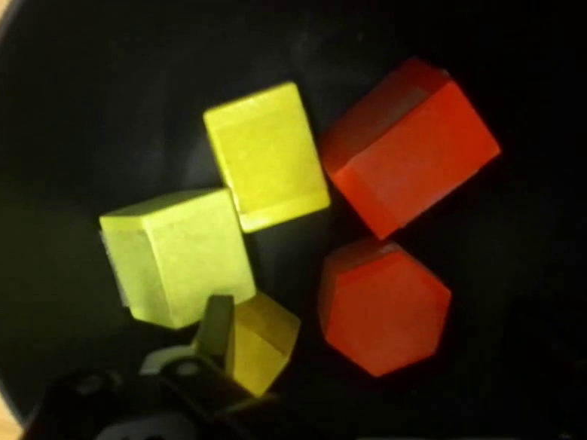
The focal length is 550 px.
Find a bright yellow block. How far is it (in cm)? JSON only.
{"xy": [268, 157], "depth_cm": 16.1}
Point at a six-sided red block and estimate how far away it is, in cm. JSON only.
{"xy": [387, 312], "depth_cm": 16.7}
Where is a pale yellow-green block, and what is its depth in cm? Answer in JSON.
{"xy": [196, 260], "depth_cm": 16.1}
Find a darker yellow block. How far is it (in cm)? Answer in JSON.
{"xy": [267, 342], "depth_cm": 16.8}
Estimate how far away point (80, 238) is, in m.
0.157
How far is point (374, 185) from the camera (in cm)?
15.1
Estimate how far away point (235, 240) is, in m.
0.166
